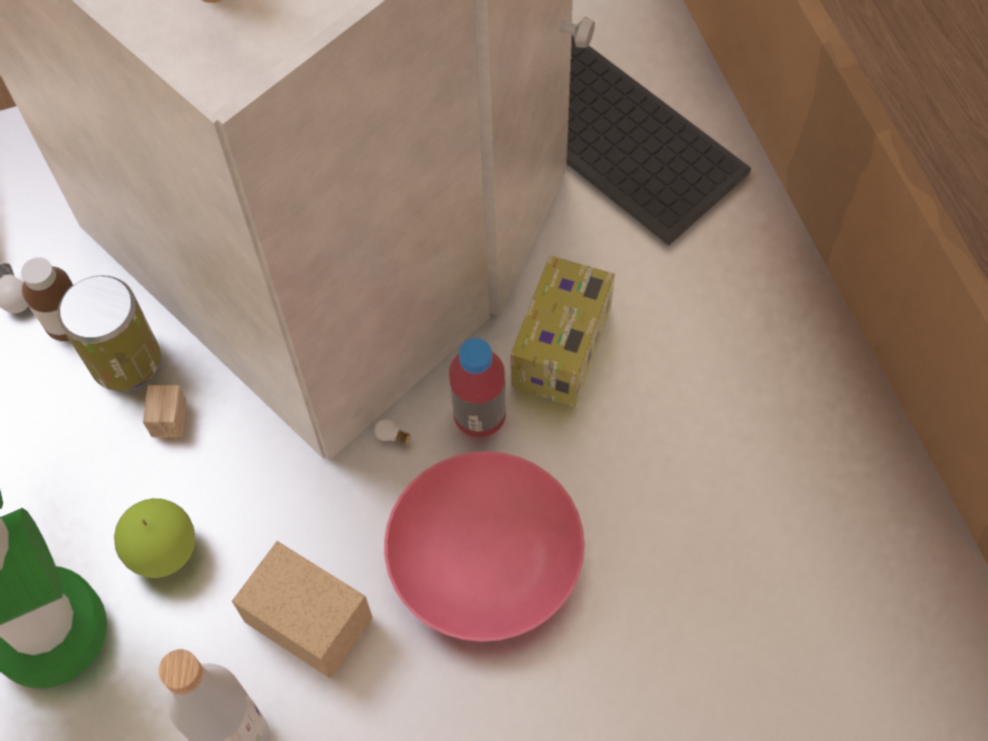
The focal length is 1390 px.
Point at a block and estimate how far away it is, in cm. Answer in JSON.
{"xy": [164, 411], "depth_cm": 135.0}
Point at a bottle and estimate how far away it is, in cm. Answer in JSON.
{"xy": [209, 700], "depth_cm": 107.8}
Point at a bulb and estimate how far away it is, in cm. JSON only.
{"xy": [11, 290], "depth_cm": 141.8}
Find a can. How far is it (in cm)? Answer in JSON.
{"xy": [109, 332], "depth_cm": 130.6}
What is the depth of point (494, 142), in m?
1.172
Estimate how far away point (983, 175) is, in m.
2.333
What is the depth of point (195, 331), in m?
1.407
